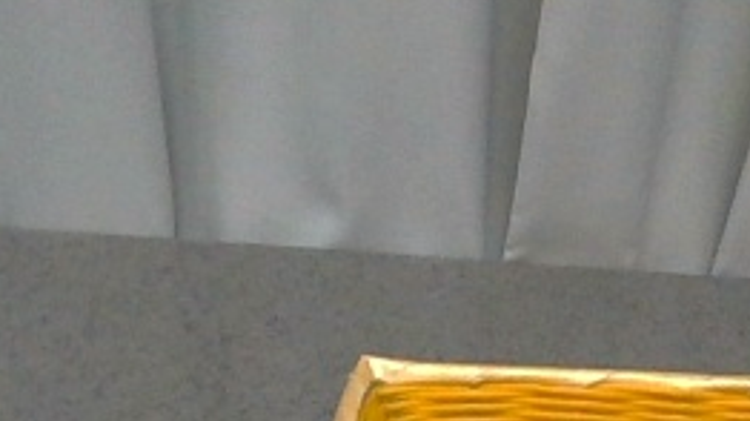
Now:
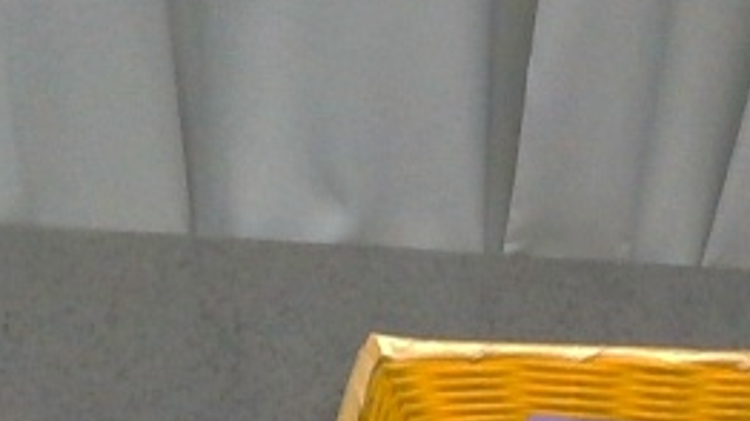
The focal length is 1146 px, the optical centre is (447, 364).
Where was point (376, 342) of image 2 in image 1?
[368, 364]
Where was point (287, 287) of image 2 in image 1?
[276, 296]
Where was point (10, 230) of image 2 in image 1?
out of view
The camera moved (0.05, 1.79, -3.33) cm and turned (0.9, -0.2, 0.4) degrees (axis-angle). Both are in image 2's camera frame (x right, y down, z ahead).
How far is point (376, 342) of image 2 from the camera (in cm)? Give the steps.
Match in image 1: (368, 364)
Lens distortion: small
Corrected for the turn = (368, 364) rotated by (-0.9, 0.2, -0.4) degrees = (372, 383)
Disparity in y = 383 - 342 = 41 px
Pixels from centre = 383 - 364 = 19 px
Depth = (focal length * move down - pixels from centre * move ahead) / disparity = (1146 * 1.79 - 19 * (-3.33)) / 41 = (2051.34 - (-63.27)) / 41 = 2114.61 / 41 = 51.6 cm
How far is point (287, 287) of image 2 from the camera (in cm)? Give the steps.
Match in image 1: (276, 296)
Lens distortion: small
Corrected for the turn = (276, 296) rotated by (-0.9, 0.2, -0.4) degrees = (280, 315)
Disparity in y = 315 - 287 = 28 px
Pixels from centre = 315 - 364 = -49 px
Depth = (focal length * move down - pixels from centre * move ahead) / disparity = (1146 * 1.79 - (-49) * (-3.33)) / 28 = (2051.34 - 163.17) / 28 = 1888.17 / 28 = 67.4 cm
